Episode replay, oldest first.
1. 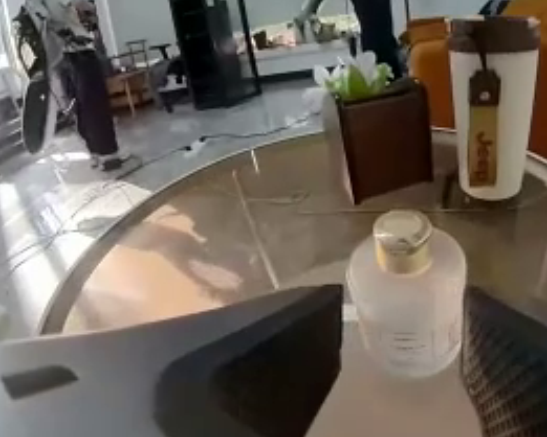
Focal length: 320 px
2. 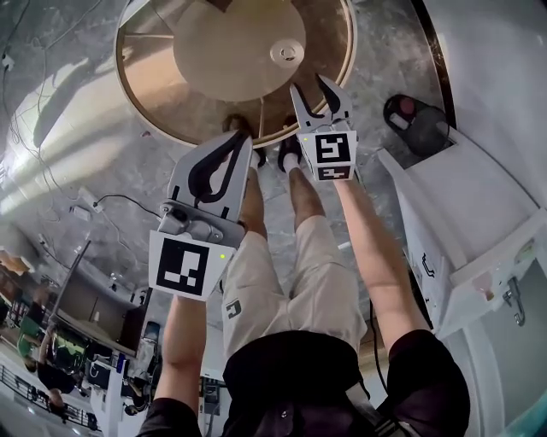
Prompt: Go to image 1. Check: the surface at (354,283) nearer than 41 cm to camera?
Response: yep

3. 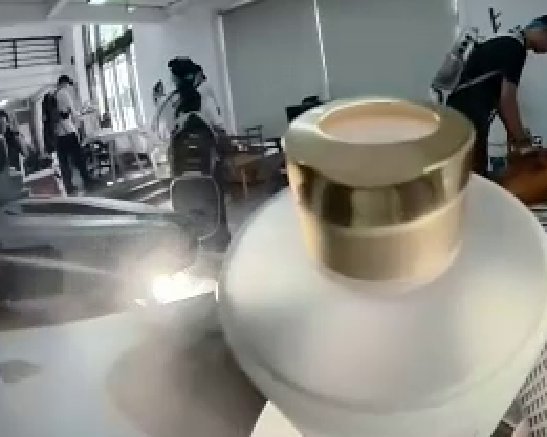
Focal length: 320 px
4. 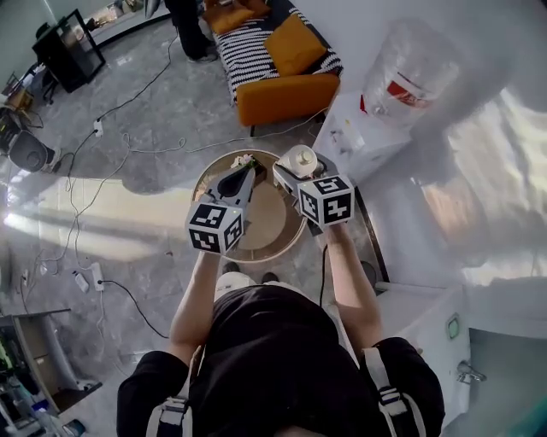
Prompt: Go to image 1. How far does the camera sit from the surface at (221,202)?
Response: The surface at (221,202) sits about 48.0 cm away.

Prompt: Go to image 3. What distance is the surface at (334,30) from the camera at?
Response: The depth is 324.7 cm.

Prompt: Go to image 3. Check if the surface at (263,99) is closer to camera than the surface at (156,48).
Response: yep

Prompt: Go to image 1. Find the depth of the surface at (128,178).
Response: About 192.5 cm from the camera.

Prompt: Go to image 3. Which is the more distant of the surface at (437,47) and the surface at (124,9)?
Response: Farther: the surface at (124,9)

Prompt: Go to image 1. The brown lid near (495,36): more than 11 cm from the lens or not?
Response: yep

